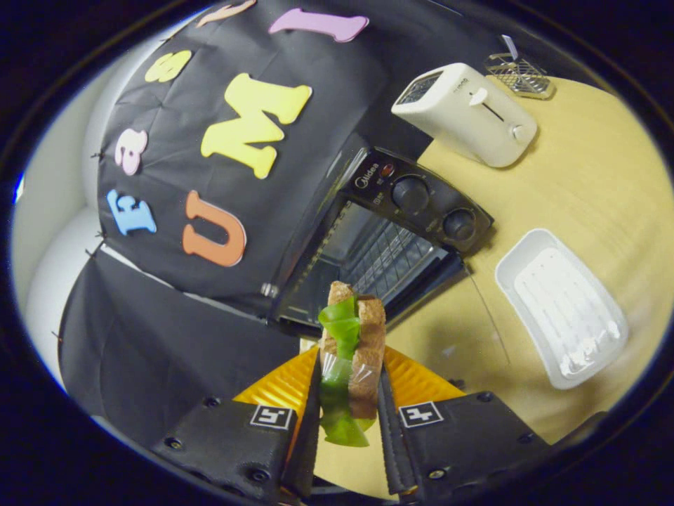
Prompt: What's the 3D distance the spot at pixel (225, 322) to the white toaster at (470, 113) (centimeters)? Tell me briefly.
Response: That's roughly 115.2cm.

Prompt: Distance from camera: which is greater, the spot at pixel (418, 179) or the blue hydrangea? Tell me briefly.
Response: I can't see the blue hydrangea here.

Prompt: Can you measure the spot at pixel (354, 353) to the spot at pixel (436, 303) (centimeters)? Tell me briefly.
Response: Straight line: 22.9cm.

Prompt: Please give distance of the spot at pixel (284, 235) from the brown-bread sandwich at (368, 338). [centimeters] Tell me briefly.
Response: Close to 73.1cm.

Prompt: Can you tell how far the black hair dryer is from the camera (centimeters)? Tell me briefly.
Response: I don't see any black hair dryer in this image.

